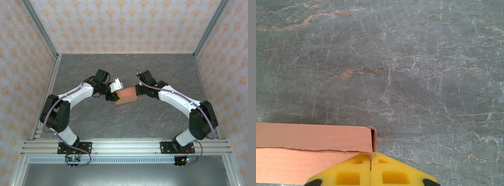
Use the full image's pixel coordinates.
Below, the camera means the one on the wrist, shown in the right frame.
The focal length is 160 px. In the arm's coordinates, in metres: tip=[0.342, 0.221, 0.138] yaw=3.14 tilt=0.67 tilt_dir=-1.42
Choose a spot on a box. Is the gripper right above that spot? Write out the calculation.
Box: at (298, 161)
Going straight down, the gripper lands at: (383, 145)
Offset right in the image ≈ -0.045 m
Offset up in the image ≈ -0.002 m
Image right, in the arm's axes = (cos(yaw), sin(yaw)) = (cos(3.14), sin(3.14)) = (-1.000, 0.002)
Image up, in the arm's axes = (-sin(yaw), cos(yaw)) = (-0.002, -1.000)
Move = offset right × image right + offset up × image up = -0.045 × (-1.000, 0.002) + (-0.002) × (-0.002, -1.000) = (0.045, 0.002) m
Goal = tip + move = (0.342, 0.221) + (0.045, 0.002) = (0.387, 0.223) m
Length of the move = √(0.045² + 0.002²) = 0.045 m
Lined up (within 0.02 m)? 0.045 ≥ 0.02, so no
